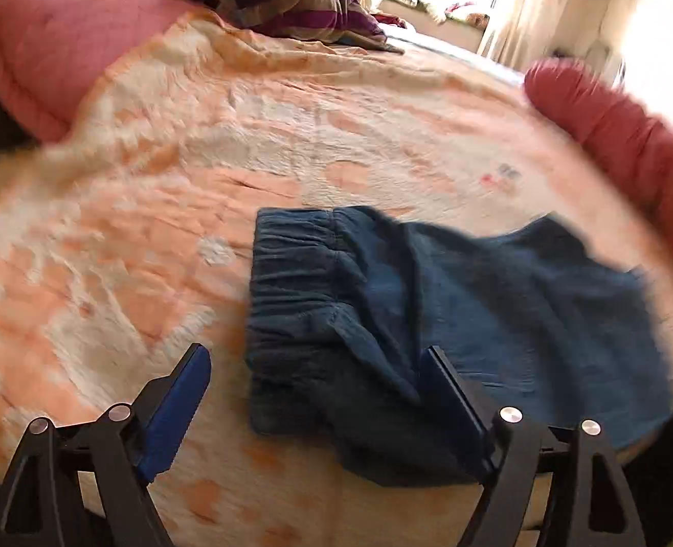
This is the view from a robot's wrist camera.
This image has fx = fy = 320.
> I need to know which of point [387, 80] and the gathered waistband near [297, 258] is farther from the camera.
Point [387, 80]
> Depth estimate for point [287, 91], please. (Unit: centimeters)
38.9 centimetres
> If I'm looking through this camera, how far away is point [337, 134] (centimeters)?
33.0 centimetres
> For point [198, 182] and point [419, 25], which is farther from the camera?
Point [419, 25]
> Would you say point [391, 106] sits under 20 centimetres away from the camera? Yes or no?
No
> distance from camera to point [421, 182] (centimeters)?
30.3 centimetres
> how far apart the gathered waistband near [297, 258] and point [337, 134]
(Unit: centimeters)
24.7 centimetres
